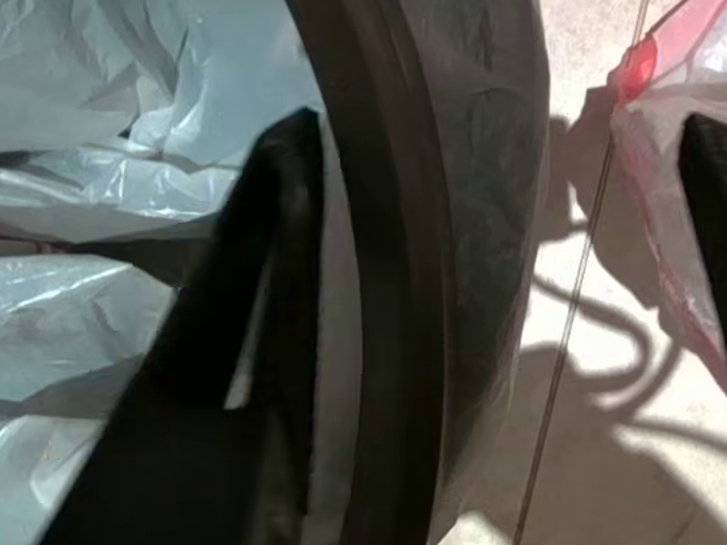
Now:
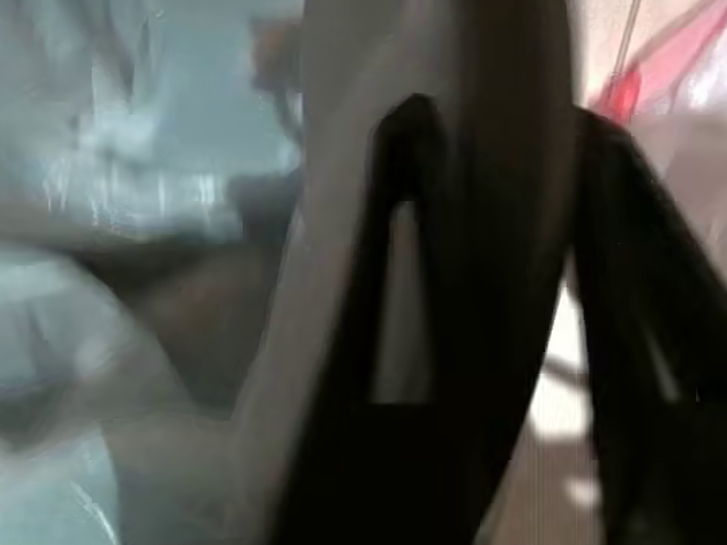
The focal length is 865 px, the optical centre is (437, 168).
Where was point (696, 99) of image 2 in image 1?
[712, 67]
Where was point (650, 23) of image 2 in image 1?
out of view
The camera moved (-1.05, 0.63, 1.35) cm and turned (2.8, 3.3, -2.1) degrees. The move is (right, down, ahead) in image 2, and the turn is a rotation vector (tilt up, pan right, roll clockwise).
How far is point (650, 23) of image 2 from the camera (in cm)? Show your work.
Match in image 1: out of view, so can't triangulate
Depth ≈ 34.0 cm
